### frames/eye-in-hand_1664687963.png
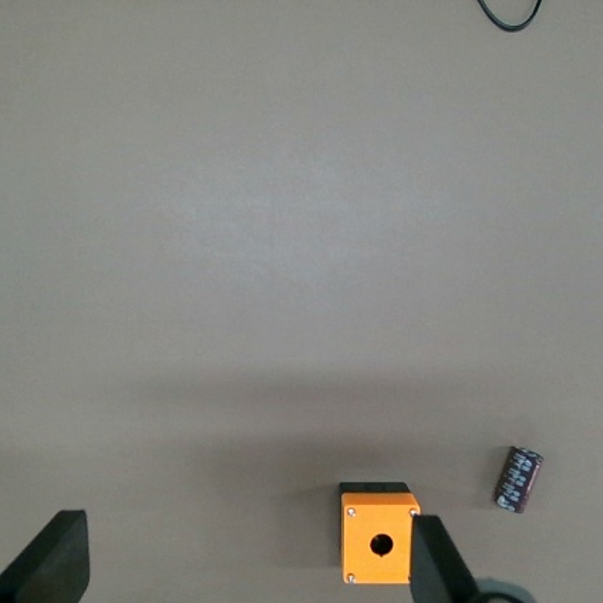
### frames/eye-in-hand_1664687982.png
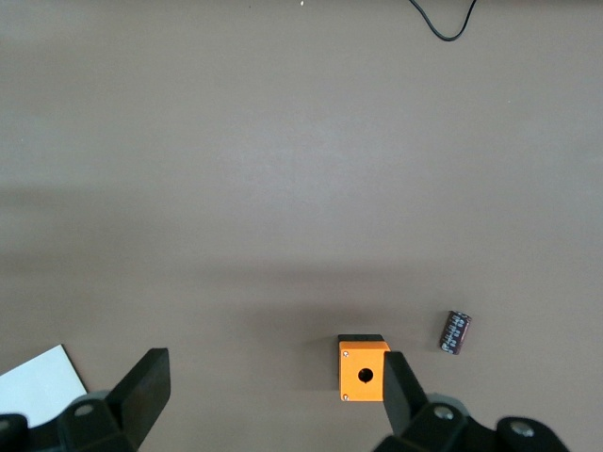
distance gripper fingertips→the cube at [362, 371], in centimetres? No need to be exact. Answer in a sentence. Right now, the cube at [362, 371] is 41 cm from the gripper tips.
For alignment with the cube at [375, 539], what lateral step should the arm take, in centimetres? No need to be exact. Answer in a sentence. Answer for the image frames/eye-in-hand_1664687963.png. In the left-right direction, the cube at [375, 539] is displaced from the claw by 10 cm to the right.
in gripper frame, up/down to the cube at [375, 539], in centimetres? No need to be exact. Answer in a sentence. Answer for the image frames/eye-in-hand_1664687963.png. According to the wrist camera, the cube at [375, 539] sits relative to the claw's center line at 19 cm down.
